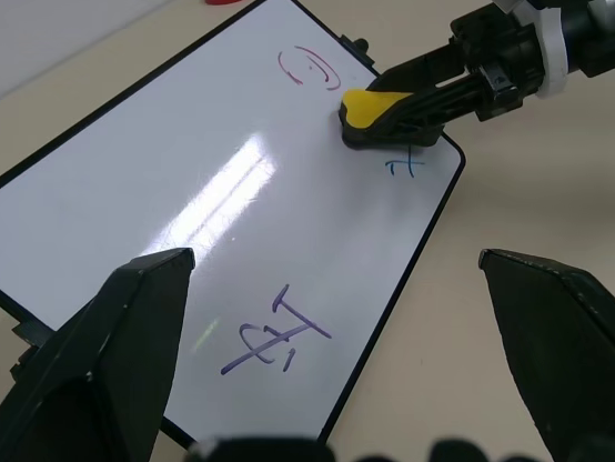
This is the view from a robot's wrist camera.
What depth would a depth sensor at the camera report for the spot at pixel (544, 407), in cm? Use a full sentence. The z-distance from the camera to the spot at pixel (544, 407) is 7.9 cm.
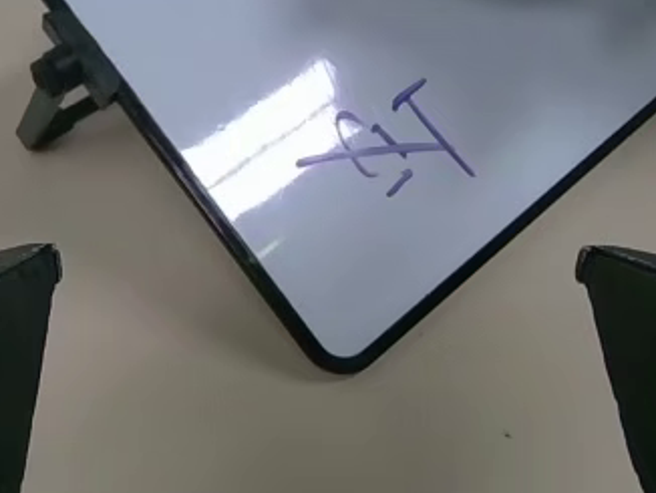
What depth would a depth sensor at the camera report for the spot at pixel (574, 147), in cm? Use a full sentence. The z-distance from the camera to the spot at pixel (574, 147) is 30.2 cm.
